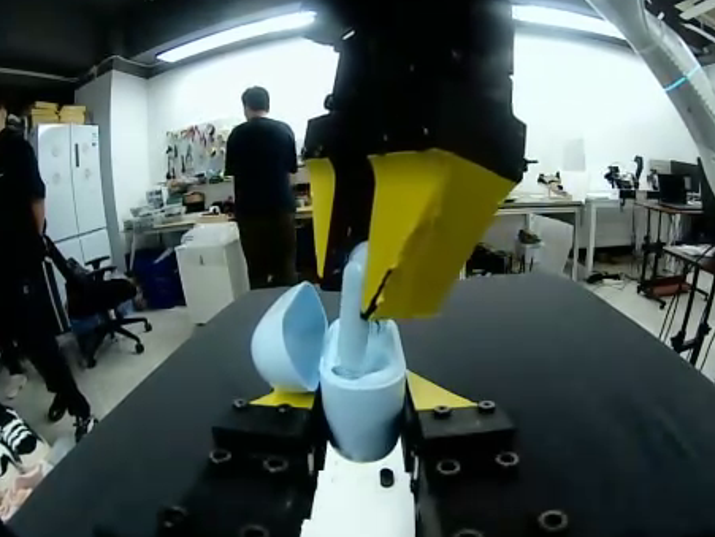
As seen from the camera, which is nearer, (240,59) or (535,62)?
(535,62)

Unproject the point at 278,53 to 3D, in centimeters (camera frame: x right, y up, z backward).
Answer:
(-83.1, 217.8, -283.0)

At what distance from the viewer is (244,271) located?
7.545 feet

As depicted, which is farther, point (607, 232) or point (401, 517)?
point (607, 232)

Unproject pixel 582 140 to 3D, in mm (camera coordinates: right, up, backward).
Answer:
(1929, 1077, -2239)

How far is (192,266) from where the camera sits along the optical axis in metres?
2.134

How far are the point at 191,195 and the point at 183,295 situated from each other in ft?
3.505

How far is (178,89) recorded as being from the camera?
301.6cm

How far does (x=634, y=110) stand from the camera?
2.387 m

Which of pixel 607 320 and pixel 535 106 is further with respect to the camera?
pixel 535 106

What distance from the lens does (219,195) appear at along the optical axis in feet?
10.440

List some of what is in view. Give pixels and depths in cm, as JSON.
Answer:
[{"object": "light blue earbud case", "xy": [362, 396], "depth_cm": 8.3}, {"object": "pale earbud", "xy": [355, 311], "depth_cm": 9.9}]

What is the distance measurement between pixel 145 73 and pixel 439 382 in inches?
174.85

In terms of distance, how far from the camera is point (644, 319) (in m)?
1.646

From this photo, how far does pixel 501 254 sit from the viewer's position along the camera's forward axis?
8.620 feet

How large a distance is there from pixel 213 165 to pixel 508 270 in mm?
2989

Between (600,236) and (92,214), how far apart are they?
5251mm

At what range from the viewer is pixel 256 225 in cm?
194.5
